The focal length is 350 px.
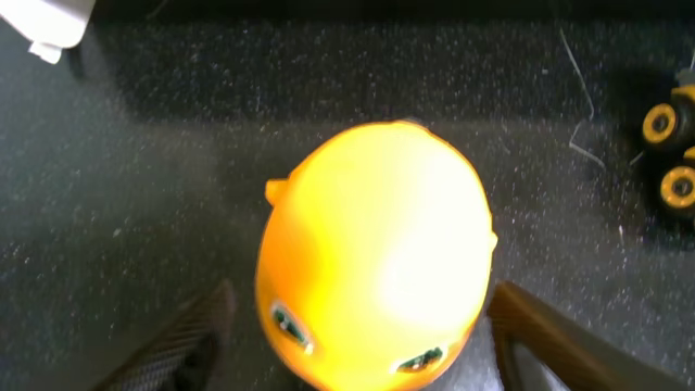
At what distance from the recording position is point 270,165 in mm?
228

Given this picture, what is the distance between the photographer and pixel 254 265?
204 mm

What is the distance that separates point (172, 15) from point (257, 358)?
0.26 metres

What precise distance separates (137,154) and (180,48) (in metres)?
0.09

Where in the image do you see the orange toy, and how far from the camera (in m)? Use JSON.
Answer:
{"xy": [379, 261], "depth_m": 0.073}

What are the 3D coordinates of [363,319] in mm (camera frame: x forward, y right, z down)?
(73, 5, 26)

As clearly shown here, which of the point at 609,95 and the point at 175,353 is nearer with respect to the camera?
the point at 175,353

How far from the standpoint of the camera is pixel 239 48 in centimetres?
26.4

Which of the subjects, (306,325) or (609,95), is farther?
(609,95)

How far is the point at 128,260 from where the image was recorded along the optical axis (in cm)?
20.6

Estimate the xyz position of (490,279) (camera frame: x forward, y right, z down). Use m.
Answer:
(0.198, 0.085, 0.047)

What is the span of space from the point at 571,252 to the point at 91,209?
0.955 ft

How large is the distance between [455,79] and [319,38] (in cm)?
10.5

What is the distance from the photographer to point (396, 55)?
0.847 feet

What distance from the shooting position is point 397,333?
0.244 feet

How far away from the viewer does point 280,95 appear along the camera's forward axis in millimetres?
248

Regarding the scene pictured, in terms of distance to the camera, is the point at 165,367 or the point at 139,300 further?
the point at 139,300

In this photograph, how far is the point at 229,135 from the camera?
0.776ft
